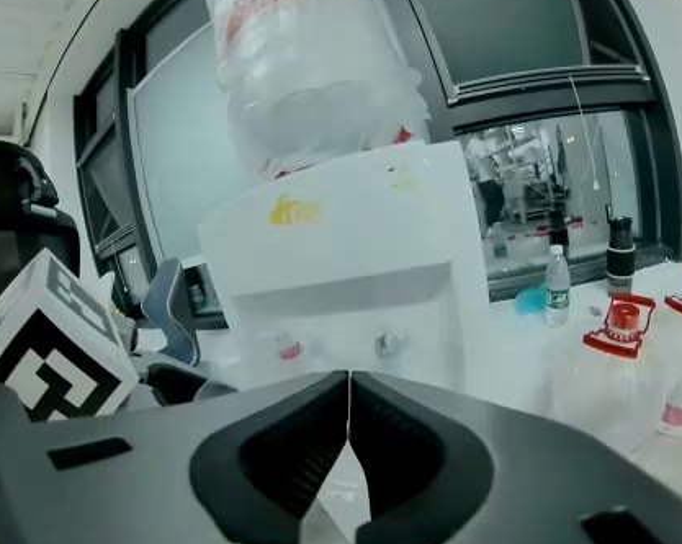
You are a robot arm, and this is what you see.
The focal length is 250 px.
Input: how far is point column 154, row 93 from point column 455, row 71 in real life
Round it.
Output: 166 cm
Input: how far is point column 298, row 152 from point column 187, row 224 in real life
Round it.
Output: 127 cm
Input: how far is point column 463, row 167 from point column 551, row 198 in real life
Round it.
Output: 106 cm
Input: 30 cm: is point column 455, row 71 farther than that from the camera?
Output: Yes
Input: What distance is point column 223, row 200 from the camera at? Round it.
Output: 112 cm
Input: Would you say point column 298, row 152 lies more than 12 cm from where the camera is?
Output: Yes
